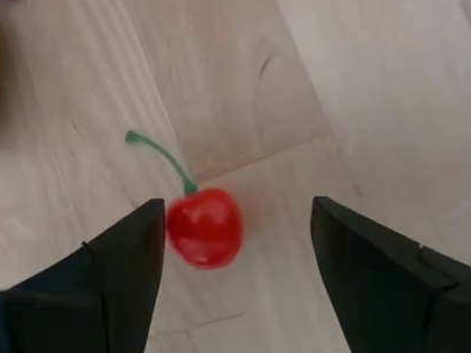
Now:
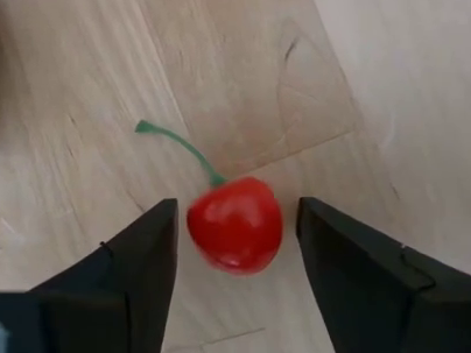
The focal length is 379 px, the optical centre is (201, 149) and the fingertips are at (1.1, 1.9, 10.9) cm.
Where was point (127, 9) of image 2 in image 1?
[123, 29]
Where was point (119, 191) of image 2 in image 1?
[115, 190]
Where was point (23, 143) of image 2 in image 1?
[31, 148]
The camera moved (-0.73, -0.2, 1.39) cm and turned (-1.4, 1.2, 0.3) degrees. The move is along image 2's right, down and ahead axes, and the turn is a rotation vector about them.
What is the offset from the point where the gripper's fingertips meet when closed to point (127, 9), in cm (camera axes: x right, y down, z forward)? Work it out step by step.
Match in image 1: (123, 29)
Lens distortion: small
With the camera's turn undone = (123, 29) rotated by (1.4, -1.2, -0.3) degrees = (113, 19)
Disparity in x = 113 - 127 = -14 px
Pixels from centre = 113 - 201 = -88 px
Depth = (focal length × move right - pixels from centre × move ahead) / disparity = (379 × (-0.73) - (-88) × 1.39) / (-14) = (-276.67 - (-122.32)) / (-14) = -154.35 / (-14) = 11.0 cm
Right of the camera = (x - centre x) × depth / focal length = (127 - 201) × 11.0 / 379 = -2.1 cm
Down from the camera = (y - centre y) × depth / focal length = (9 - 149) × 11.0 / 379 = -4.1 cm
From the fingertips = (right, down, depth) - fingertips = (-2.1, -4.1, 11.0) - (1.1, 1.9, 10.9) = (-3.2, -6.0, 0.1) cm
Between the fingers? no
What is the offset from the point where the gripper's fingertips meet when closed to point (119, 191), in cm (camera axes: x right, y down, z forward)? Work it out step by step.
Match in image 1: (115, 190)
Lens distortion: small
With the camera's turn undone = (115, 190) rotated by (1.4, -1.2, -0.3) degrees = (107, 181)
Disparity in x = 107 - 119 = -12 px
Pixels from centre = 107 - 201 = -94 px
Depth = (focal length × move right - pixels from centre × move ahead) / disparity = (379 × (-0.73) - (-94) × 1.39) / (-12) = (-276.67 - (-130.66)) / (-12) = -146.01 / (-12) = 12.2 cm
Right of the camera = (x - centre x) × depth / focal length = (119 - 201) × 12.2 / 379 = -2.6 cm
Down from the camera = (y - centre y) × depth / focal length = (191 - 149) × 12.2 / 379 = 1.4 cm
From the fingertips = (right, down, depth) - fingertips = (-2.6, 1.4, 12.2) - (1.1, 1.9, 10.9) = (-3.7, -0.5, 1.3) cm
Between the fingers? maybe
